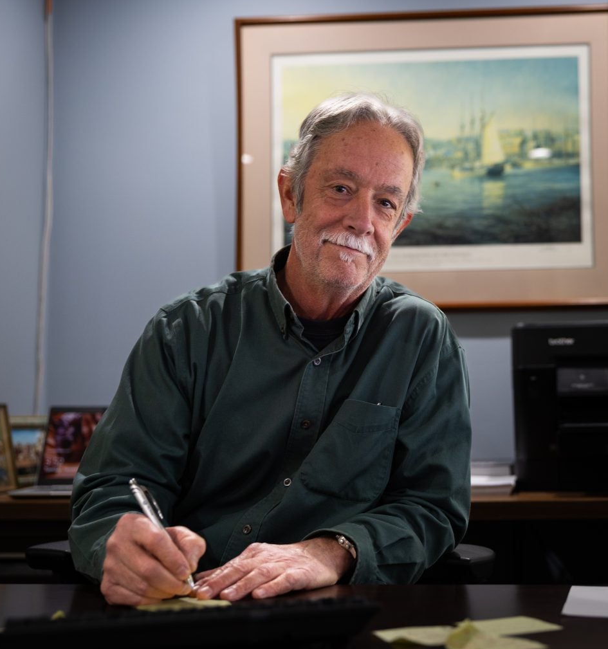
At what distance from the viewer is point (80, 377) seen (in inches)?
104

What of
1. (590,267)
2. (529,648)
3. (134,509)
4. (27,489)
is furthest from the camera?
(590,267)

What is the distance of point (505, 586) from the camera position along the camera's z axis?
104 centimetres

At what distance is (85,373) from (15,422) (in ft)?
1.25

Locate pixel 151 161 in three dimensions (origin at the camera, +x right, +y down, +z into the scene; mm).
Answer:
(-496, -530, 2652)

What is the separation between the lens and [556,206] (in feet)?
8.23

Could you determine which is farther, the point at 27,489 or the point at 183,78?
the point at 183,78

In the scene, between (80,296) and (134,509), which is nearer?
(134,509)

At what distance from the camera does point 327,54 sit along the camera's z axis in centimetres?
261

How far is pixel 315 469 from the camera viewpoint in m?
1.35

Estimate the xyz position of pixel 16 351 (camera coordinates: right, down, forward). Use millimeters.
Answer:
(-869, 82, 2461)

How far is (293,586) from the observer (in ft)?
3.32

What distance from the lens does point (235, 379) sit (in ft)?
4.67

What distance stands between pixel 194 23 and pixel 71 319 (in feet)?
3.43

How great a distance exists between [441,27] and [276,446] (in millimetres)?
1714

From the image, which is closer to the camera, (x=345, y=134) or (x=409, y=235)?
(x=345, y=134)

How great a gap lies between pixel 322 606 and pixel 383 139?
37.5 inches

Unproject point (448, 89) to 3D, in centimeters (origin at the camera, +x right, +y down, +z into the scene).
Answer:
(46, -74, 256)

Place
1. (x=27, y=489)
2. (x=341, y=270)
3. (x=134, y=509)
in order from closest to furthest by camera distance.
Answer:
(x=134, y=509)
(x=341, y=270)
(x=27, y=489)

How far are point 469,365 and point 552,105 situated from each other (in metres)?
0.84

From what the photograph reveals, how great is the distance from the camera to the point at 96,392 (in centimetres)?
263

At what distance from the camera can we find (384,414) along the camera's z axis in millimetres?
1372

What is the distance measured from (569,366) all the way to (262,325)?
39.1 inches
